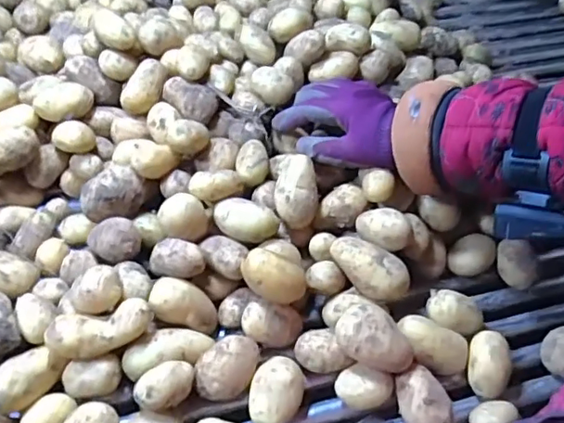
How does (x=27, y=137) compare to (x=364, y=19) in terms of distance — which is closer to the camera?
(x=27, y=137)

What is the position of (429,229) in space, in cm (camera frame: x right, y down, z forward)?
(14.4, 1.8, 55.1)

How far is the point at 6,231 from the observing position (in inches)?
21.66

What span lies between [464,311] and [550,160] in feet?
0.50

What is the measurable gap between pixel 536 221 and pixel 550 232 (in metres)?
0.01

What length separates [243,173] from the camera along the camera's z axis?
1.746ft

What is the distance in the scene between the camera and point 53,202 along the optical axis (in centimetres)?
57.7

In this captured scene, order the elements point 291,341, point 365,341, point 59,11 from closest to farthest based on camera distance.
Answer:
point 365,341 → point 291,341 → point 59,11

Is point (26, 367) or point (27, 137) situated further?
point (27, 137)

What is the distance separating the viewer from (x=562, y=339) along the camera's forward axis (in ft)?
1.59

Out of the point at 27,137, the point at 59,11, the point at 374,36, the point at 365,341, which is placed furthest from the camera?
the point at 59,11

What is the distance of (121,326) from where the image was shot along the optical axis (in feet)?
1.48

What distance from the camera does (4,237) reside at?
538 millimetres

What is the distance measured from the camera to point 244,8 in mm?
659

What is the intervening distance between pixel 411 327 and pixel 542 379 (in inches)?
5.08

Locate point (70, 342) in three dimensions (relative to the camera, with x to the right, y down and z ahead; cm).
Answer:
(-16.8, 10.4, 44.6)

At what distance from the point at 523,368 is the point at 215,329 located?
276 millimetres

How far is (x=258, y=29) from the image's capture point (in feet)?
2.03

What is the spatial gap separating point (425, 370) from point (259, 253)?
0.17 metres

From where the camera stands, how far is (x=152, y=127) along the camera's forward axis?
557mm

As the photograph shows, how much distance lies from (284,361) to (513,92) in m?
0.28

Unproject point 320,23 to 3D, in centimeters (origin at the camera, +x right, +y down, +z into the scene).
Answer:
(4.4, -21.3, 63.8)

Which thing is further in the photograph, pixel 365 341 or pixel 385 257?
pixel 385 257
